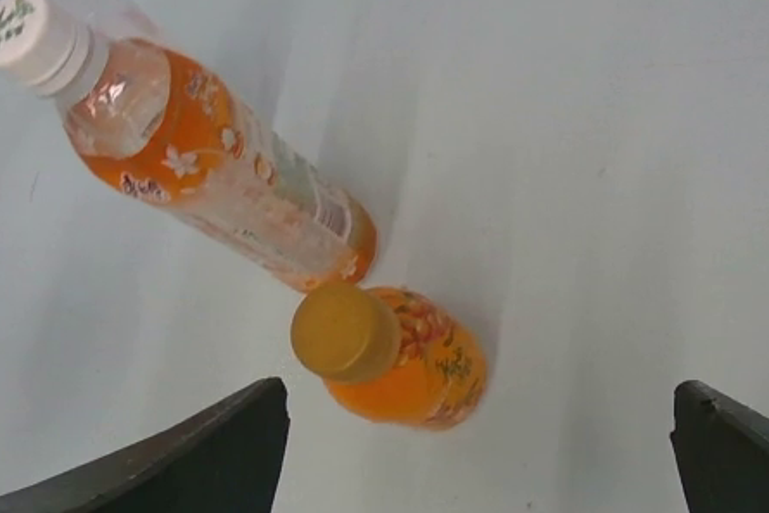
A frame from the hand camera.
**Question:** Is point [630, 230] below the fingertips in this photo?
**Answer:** no

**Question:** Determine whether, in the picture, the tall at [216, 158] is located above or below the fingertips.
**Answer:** above

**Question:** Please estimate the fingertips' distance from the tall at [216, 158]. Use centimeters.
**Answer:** about 17.7 cm

